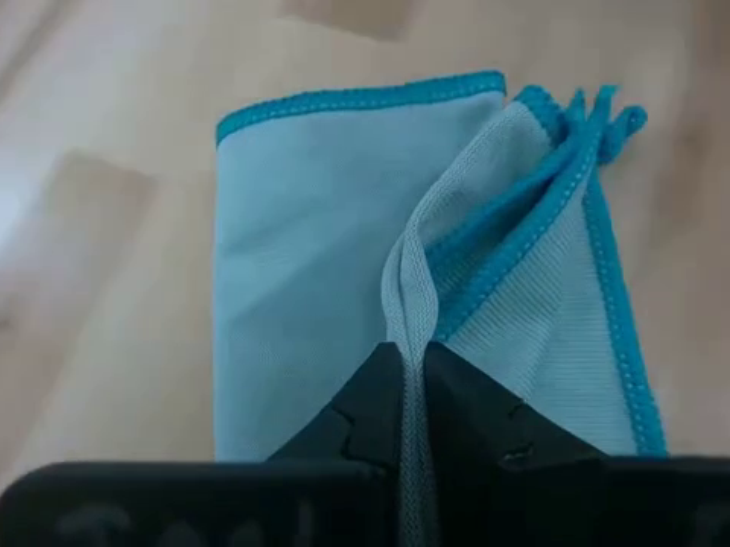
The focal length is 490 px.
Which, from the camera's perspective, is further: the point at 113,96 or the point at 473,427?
the point at 113,96

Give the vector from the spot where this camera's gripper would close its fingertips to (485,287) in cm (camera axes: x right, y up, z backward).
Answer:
(2.2, 1.5, -1.8)

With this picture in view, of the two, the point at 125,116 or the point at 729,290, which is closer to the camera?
the point at 729,290

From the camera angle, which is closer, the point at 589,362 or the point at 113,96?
the point at 589,362

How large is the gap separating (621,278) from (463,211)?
1.80 inches

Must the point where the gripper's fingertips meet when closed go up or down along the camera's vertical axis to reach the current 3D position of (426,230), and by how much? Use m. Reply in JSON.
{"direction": "up", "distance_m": 0.031}

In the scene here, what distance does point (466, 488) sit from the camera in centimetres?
6.9

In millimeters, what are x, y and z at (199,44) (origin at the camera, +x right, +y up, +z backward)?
(-58, 80, -173)

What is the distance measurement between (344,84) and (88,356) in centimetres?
11.4

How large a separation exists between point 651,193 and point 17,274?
0.625 feet

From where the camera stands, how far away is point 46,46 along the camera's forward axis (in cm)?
17.7

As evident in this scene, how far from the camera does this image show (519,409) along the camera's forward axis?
0.07 metres

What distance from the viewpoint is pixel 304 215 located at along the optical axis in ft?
0.47

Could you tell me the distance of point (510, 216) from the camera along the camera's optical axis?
137 mm

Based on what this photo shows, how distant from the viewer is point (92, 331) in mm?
141

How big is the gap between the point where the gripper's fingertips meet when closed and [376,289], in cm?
3.2

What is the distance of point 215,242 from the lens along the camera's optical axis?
0.15 metres

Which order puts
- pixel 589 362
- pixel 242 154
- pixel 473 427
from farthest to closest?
1. pixel 242 154
2. pixel 589 362
3. pixel 473 427

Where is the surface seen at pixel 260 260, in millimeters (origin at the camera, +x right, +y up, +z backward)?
(-30, 4, -141)

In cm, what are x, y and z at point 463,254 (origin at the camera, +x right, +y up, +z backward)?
(2.7, 0.5, -13.6)

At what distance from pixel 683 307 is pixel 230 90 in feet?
0.50

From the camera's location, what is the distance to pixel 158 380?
135 millimetres

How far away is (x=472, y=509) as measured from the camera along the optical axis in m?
0.07

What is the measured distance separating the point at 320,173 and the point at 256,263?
32mm

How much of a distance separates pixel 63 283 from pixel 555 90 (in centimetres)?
16.3

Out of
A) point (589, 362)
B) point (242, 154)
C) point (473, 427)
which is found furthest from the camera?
point (242, 154)

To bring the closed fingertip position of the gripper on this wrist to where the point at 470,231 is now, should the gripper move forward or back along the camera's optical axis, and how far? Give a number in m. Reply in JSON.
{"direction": "forward", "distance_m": 0.026}
